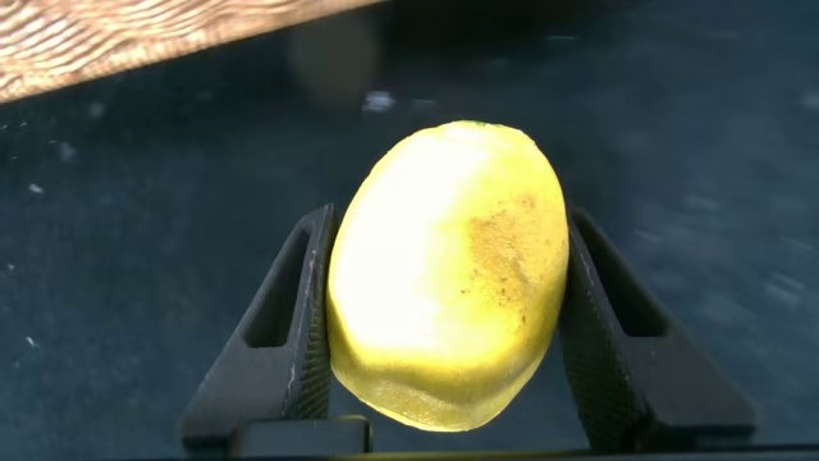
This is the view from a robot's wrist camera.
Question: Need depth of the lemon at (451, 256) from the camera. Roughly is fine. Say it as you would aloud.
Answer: Seventy-eight millimetres.

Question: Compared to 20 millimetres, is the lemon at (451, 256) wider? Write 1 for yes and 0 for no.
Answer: 1

